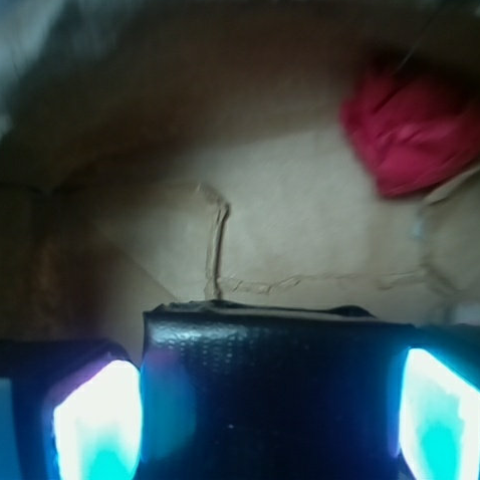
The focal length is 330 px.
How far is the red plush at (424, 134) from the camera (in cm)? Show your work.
Actual span: about 5.1 cm
Opposite edges: (384, 66), (449, 177)
Apparent span = sqrt((449 - 384)^2 + (177 - 66)^2) = 129 px
Depth = focal length * actual span / apparent span = 330 * 5.1 / 129 = 13.0 cm
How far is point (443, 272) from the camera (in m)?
0.154
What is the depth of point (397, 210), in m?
0.160
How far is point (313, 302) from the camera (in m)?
0.167
